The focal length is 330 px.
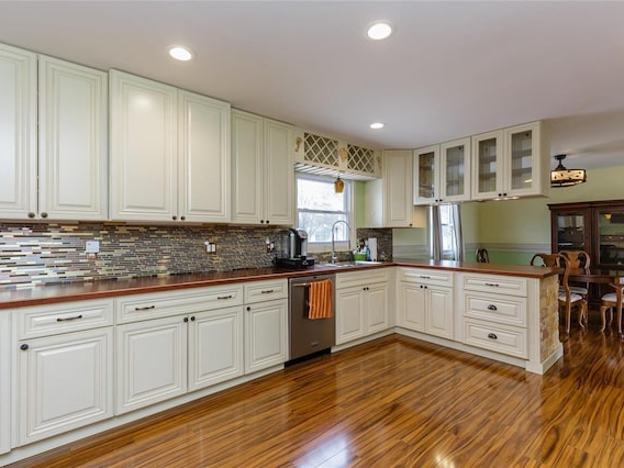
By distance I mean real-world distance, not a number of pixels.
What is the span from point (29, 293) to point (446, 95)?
322 cm

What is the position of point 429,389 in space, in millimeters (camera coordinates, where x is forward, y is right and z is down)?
(2601, 912, 1215)

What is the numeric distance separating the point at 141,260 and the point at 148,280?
26 centimetres

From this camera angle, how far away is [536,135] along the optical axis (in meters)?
3.31

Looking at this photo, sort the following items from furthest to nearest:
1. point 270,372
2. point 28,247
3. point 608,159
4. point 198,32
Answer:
1. point 608,159
2. point 270,372
3. point 28,247
4. point 198,32

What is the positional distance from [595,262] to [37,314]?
7.12 metres

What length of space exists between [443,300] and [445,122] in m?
1.85

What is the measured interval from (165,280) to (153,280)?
0.32 ft

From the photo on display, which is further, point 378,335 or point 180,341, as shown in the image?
point 378,335

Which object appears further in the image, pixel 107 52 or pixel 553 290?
pixel 553 290

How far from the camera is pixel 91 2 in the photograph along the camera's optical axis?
160cm

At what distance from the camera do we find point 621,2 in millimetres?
1663

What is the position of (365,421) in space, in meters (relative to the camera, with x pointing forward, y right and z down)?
(2.15, 0.34, 1.22)

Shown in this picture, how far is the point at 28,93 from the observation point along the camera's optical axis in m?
1.98

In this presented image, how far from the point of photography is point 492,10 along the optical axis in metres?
1.69

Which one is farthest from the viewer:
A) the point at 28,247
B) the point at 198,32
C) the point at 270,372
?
the point at 270,372

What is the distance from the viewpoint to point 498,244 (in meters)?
6.95

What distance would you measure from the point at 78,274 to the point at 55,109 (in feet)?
3.67

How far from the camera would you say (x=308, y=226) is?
3972mm

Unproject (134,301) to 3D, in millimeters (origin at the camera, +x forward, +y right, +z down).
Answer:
(2088, -1135, 432)

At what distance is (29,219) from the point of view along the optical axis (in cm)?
199

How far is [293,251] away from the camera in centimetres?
350

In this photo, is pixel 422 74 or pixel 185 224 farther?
pixel 185 224
